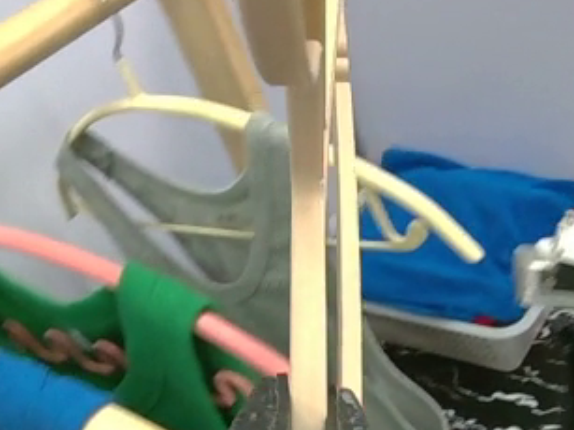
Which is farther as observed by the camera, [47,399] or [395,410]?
[395,410]

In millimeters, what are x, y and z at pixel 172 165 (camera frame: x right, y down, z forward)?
(-127, -53, 838)

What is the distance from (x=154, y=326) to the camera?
0.352 m

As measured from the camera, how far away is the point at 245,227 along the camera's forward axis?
0.525 m

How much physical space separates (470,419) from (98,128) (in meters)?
0.506

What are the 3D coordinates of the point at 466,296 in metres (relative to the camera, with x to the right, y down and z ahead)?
(0.202, 0.092, 0.806)

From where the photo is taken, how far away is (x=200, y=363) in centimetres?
36.8

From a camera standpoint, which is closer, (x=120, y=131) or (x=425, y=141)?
(x=120, y=131)

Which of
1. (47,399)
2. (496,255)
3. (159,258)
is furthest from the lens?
(496,255)

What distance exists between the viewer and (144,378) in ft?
1.267

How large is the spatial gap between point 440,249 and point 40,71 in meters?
0.479

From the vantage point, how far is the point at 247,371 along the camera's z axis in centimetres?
36.7

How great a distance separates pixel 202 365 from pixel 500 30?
63.2cm

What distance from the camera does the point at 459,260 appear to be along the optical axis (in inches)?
33.52

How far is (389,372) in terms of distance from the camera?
0.541 metres

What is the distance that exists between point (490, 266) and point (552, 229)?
0.287 ft

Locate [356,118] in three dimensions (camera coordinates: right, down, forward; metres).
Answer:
(0.098, -0.133, 1.049)

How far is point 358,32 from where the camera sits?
96.2 cm

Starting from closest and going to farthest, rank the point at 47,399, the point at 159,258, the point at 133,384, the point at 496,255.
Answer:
the point at 47,399 → the point at 133,384 → the point at 159,258 → the point at 496,255

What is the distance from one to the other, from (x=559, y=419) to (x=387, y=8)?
526 millimetres

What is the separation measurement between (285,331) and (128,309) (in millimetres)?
208

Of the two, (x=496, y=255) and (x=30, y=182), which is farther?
(x=496, y=255)

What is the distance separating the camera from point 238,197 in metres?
0.507
